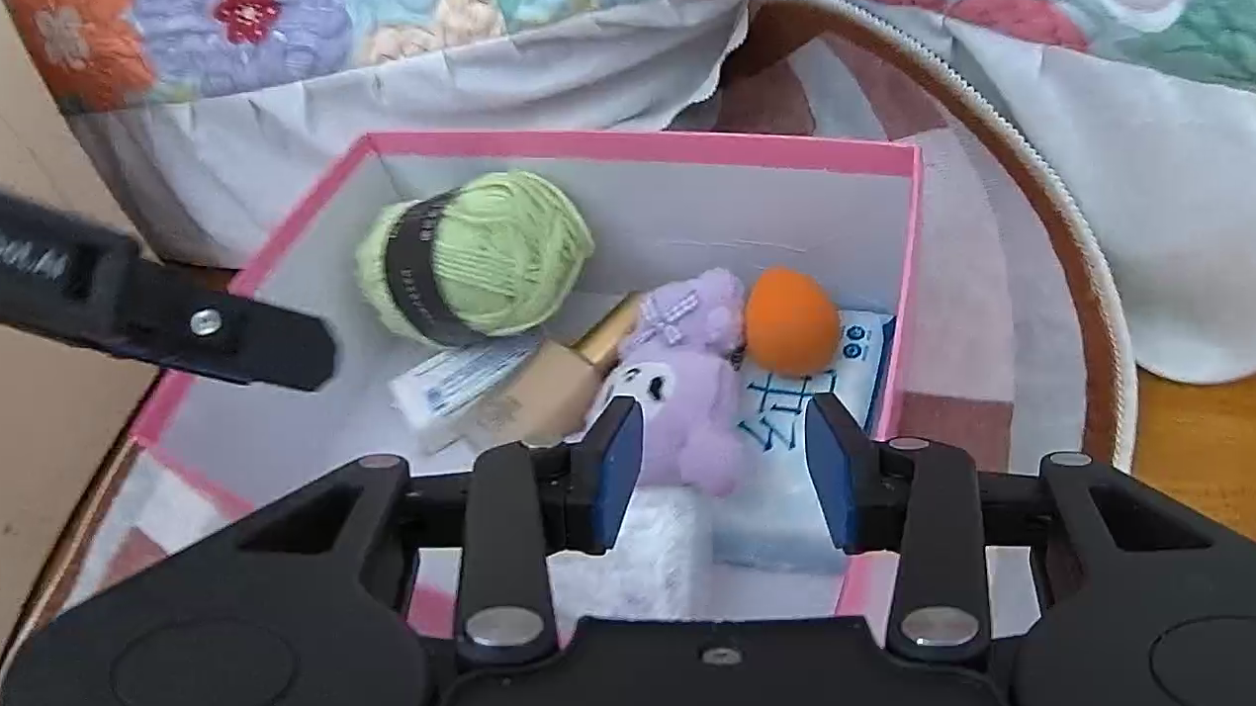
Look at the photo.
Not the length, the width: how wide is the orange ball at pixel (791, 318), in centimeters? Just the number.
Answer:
3.9
